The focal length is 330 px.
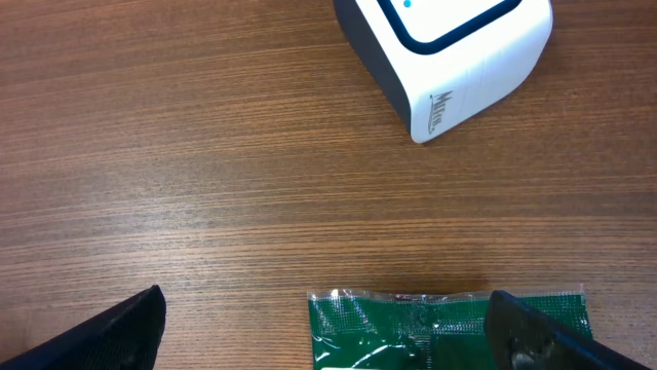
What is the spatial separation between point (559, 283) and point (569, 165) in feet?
0.241

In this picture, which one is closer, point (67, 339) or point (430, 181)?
point (67, 339)

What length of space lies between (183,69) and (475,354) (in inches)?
10.92

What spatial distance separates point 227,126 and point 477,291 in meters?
0.202

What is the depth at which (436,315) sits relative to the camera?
0.175 metres

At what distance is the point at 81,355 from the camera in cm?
6.4

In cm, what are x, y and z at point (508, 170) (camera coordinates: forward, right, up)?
(21.3, 11.8, 0.9)

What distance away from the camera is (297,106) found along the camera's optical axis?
24.4 cm

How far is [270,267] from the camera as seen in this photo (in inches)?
8.57

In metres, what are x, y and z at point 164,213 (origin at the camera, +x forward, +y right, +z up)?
(0.237, -0.115, -0.021)

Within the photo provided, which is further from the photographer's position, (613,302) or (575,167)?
(575,167)

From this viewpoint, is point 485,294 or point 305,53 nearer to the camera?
point 485,294

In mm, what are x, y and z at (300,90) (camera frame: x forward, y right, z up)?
(247, -18, 69)

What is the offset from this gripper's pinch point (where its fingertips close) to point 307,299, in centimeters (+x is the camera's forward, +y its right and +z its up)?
(11.5, -1.1, -3.8)

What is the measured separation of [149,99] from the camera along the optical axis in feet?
0.859

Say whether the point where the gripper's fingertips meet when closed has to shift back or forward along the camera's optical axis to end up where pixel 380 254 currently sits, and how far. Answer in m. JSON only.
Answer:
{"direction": "forward", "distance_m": 0.116}

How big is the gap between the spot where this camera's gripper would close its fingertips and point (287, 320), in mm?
126

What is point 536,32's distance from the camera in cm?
17.5

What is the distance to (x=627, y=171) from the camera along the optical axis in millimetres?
204

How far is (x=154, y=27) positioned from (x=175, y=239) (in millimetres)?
183

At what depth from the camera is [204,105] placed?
0.254 meters

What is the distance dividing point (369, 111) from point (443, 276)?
120 millimetres

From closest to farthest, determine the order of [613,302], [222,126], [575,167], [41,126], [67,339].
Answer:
[67,339]
[613,302]
[575,167]
[222,126]
[41,126]

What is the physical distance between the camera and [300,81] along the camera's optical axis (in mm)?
249

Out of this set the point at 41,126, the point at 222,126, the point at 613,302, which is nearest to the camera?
the point at 613,302

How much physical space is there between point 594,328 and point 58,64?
434 millimetres

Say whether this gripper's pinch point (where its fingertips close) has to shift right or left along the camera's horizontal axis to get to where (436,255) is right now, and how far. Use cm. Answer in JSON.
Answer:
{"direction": "right", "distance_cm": 6.9}
